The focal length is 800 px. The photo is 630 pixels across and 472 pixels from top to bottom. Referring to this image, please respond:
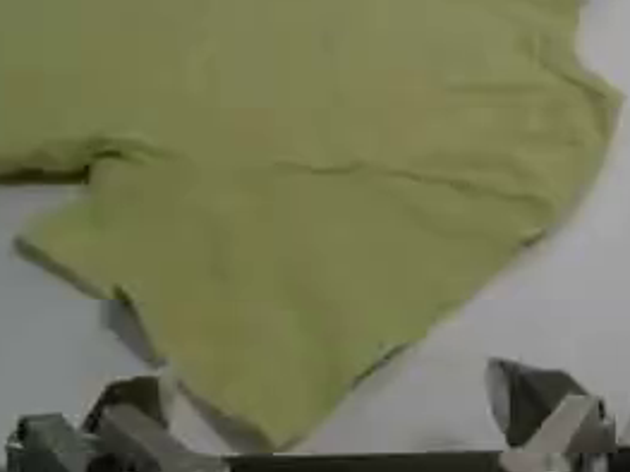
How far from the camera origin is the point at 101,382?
25.5 cm

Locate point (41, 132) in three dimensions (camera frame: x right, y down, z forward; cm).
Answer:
(-12.5, -4.7, 36.4)

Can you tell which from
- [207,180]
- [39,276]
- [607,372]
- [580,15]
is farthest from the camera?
[580,15]

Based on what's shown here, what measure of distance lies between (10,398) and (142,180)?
0.385 feet

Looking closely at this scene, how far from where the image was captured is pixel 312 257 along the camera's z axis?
0.303 m

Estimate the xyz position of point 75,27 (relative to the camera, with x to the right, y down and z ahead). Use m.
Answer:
(-0.140, -0.122, 0.463)

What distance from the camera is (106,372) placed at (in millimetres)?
259

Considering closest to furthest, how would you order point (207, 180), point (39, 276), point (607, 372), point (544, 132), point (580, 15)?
point (607, 372), point (39, 276), point (207, 180), point (544, 132), point (580, 15)

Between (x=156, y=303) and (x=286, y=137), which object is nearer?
(x=156, y=303)

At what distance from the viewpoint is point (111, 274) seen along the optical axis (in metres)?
0.293

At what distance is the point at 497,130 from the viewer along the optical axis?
1.247 feet

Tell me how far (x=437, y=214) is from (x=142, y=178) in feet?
0.411

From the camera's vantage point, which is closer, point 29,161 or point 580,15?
point 29,161

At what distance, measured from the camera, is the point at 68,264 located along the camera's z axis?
29.6cm

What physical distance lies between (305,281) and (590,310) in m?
0.104

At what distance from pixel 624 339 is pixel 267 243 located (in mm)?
134

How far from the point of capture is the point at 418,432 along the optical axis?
242 millimetres

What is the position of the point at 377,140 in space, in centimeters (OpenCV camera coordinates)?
(2.9, -4.5, 37.2)

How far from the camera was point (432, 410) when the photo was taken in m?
0.249

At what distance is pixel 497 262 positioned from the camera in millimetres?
304

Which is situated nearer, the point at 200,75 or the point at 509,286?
the point at 509,286

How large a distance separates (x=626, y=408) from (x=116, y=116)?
25.6 centimetres
